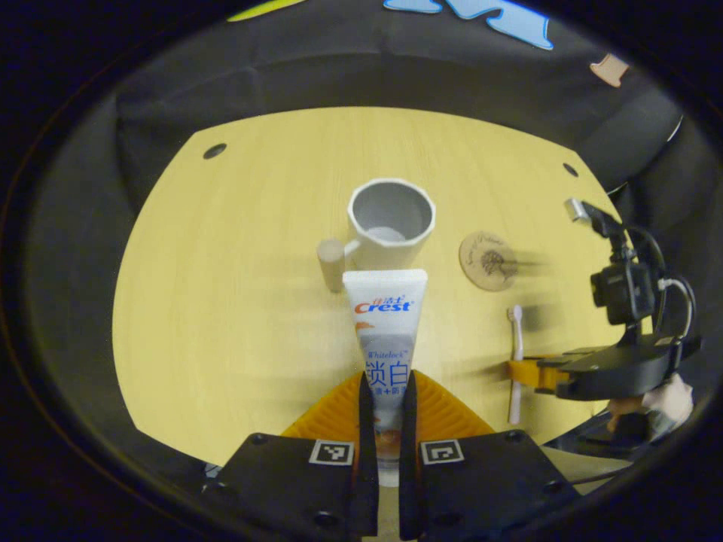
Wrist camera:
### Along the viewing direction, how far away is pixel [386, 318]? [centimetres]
Looks like 9.9 centimetres.

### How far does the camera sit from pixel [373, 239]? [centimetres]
Around 21.1 centimetres.

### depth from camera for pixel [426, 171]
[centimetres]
Around 39.9 centimetres.

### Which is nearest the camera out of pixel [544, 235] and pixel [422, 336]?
Pixel [422, 336], it seems.

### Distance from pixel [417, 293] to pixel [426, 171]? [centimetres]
I get 39.0 centimetres.

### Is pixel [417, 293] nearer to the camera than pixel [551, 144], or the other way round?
Pixel [417, 293].

